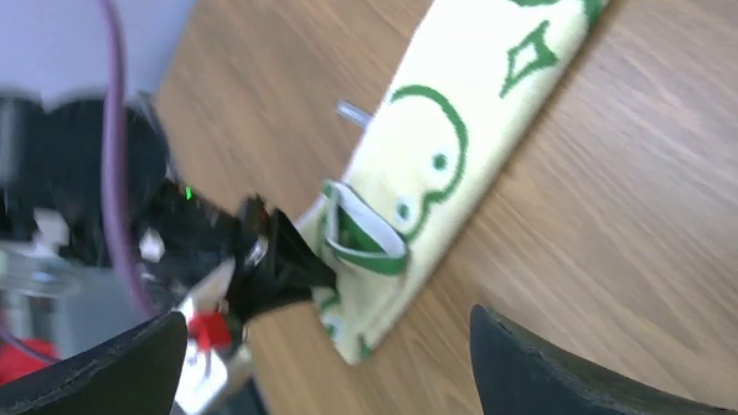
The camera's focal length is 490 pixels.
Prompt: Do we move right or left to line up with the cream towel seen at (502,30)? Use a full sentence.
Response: Compared with the jaws, the cream towel is off to the right.

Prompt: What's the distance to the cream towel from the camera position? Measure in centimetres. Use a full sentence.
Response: The cream towel has a depth from the camera of 30.7 centimeters.

